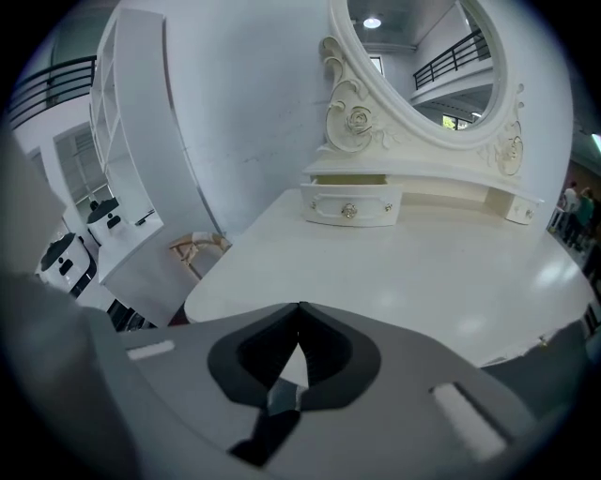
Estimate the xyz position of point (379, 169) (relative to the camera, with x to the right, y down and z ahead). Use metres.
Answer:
(0.148, -0.129, 0.232)

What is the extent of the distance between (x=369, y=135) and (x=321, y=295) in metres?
0.382

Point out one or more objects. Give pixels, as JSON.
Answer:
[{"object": "oval mirror", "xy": [423, 56]}]

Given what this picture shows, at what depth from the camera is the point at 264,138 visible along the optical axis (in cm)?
42.2

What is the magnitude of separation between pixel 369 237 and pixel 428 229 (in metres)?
0.129

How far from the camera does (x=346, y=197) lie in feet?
0.753

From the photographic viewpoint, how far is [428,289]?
0.133 m

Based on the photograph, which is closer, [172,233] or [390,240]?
[390,240]

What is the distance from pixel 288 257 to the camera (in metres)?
0.221

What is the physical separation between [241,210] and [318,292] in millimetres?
605

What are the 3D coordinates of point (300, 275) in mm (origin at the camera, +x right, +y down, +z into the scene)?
(-1, 51, 189)

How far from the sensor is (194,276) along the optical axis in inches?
25.12

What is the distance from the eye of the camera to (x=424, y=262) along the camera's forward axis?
16.4cm

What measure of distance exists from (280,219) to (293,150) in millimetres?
263

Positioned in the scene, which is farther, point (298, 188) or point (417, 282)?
point (298, 188)

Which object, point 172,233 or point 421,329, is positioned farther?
point 172,233

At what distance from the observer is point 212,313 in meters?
0.154

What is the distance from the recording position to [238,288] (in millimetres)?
184
